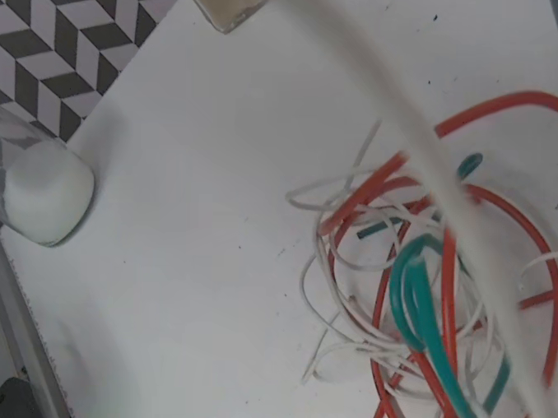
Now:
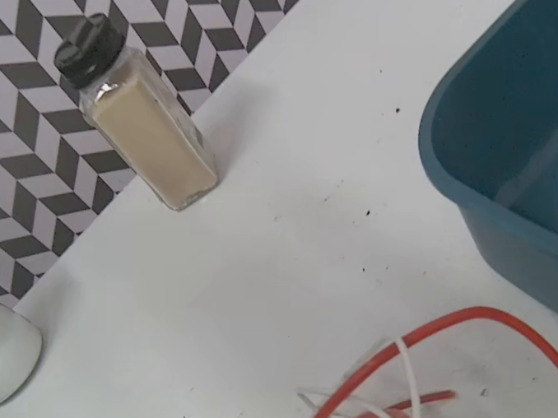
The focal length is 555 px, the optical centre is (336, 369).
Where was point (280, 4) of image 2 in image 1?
out of view
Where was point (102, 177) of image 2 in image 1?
[143, 4]
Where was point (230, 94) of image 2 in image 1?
out of view
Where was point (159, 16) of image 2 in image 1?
out of view
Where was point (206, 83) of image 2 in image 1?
out of view
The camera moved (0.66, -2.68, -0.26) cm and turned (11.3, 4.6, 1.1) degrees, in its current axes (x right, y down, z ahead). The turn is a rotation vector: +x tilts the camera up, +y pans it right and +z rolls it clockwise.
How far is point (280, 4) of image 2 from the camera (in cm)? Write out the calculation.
Same point in image 1: out of view, so can't triangulate
Depth by eye ~ 53.3 cm
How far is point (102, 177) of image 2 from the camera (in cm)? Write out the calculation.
Same point in image 1: (143, 4)
Lens distortion: small, but non-square pixels can throw off triangulation
Depth by eye ~ 51.0 cm
